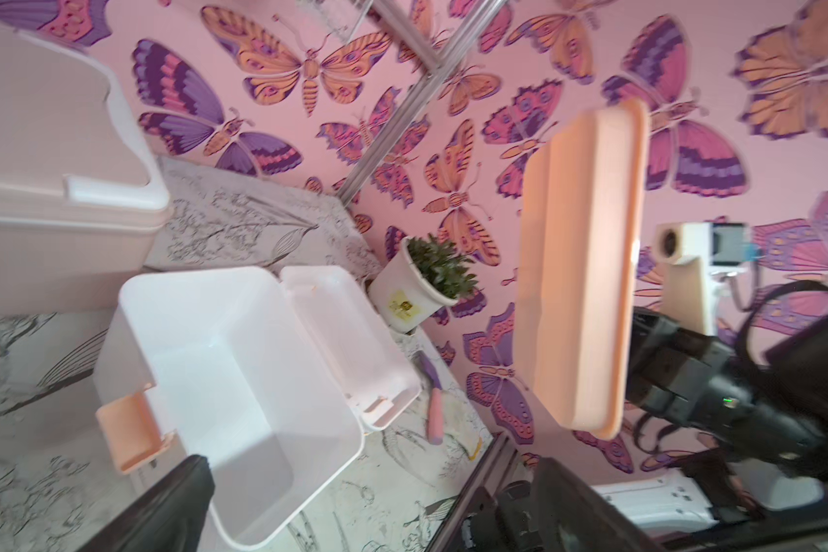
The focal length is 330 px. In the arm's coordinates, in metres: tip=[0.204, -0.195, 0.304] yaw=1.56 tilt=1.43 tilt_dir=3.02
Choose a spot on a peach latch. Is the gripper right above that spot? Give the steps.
Peach latch: at (130, 432)
Spot straight below the gripper: below the image
Error right in the image ≈ -0.062 m
Error up in the image ≈ 0.077 m
Image right, in the arm's axes = (cos(yaw), sin(yaw)) = (cos(1.56), sin(1.56)) = (0.011, 1.000)
Image up, in the arm's axes = (-sin(yaw), cos(yaw)) = (-1.000, 0.011)
Move = error right * image right + error up * image up = -0.062 * (0.011, 1.000) + 0.077 * (-1.000, 0.011) = (-0.078, -0.061) m
New position = tip + move = (0.204, -0.195) + (-0.078, -0.061) = (0.126, -0.256) m
Length of the move = sqrt((-0.078)^2 + (-0.061)^2) = 0.099 m
Lined up (within 0.02 m)? 0.099 >= 0.02, so no
